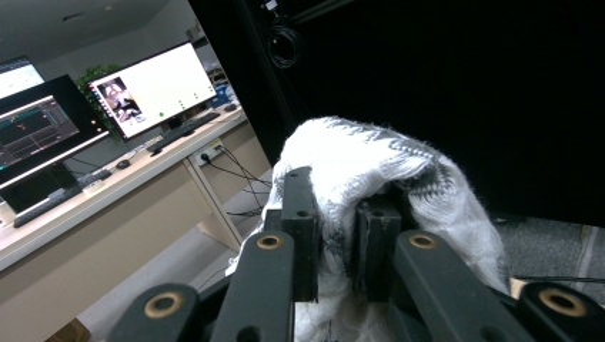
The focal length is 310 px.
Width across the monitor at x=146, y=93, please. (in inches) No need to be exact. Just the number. 14
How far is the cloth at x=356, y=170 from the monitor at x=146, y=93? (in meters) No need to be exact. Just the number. 1.94
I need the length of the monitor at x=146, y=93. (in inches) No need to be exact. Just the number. 23
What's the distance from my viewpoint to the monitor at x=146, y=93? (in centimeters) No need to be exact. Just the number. 175
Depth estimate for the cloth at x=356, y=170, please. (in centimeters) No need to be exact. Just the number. 8
